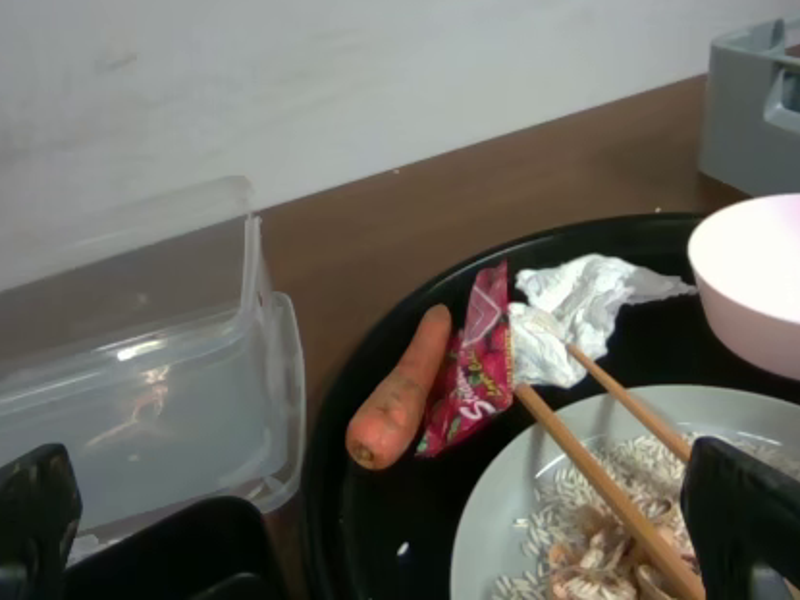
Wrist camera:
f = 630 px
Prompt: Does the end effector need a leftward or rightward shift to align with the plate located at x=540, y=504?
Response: right

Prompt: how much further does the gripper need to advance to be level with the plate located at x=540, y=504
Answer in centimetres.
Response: 12.3 cm

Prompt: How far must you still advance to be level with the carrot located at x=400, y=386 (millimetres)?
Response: 188 mm

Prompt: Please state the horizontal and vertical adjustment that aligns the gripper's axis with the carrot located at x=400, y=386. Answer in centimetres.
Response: right by 0.8 cm, then down by 13.0 cm

